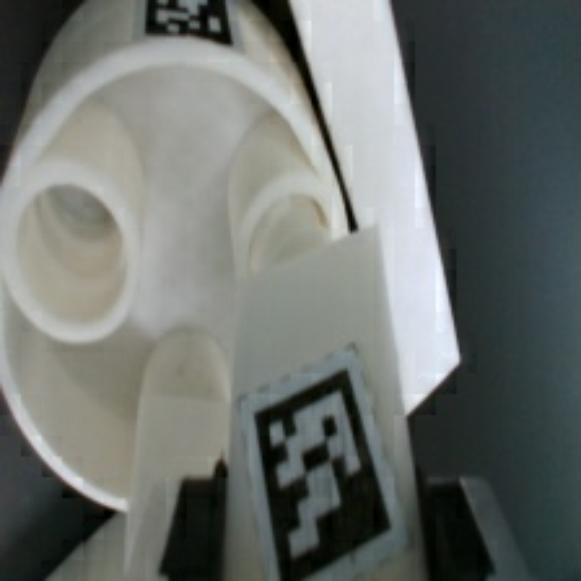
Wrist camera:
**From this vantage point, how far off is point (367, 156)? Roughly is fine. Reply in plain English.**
From the viewpoint of this photo, point (367, 156) is 113 millimetres away.

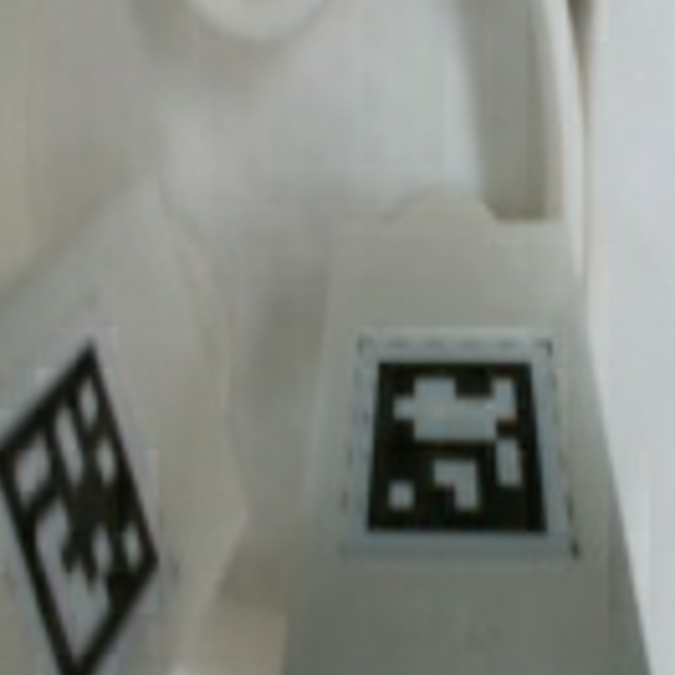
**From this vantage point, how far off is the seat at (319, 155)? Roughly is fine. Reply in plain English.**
From the viewpoint of this photo, the seat at (319, 155) is 151 millimetres away.

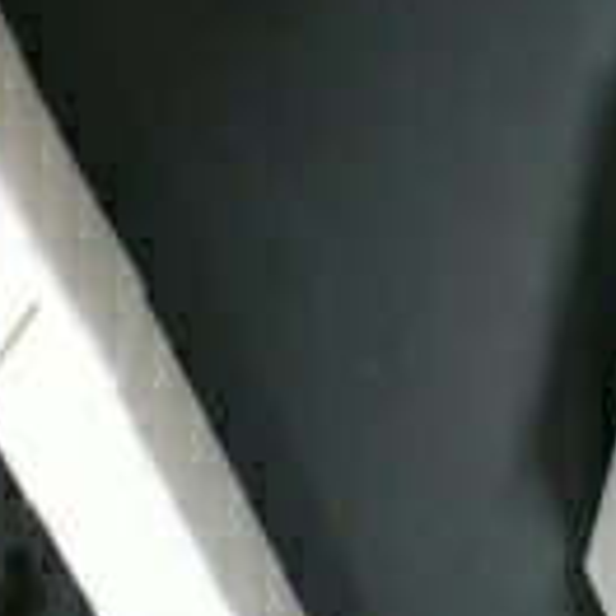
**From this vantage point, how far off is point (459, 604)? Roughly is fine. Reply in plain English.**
From the viewpoint of this photo, point (459, 604) is 184 millimetres away.

